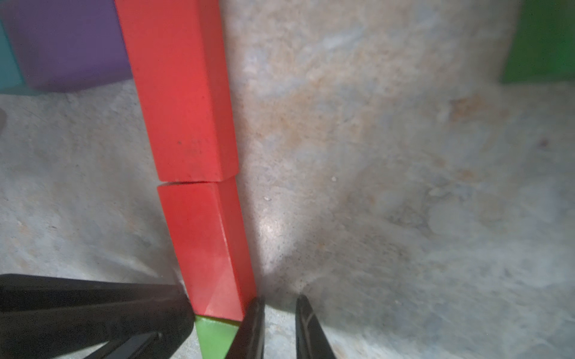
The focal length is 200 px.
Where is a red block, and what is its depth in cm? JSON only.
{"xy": [172, 30], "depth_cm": 6.1}
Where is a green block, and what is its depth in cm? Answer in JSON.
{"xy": [216, 331], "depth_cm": 9.9}
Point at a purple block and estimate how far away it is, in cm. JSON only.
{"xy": [64, 35], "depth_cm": 7.2}
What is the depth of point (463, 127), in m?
0.06
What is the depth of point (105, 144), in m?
0.10
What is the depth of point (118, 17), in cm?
6.4
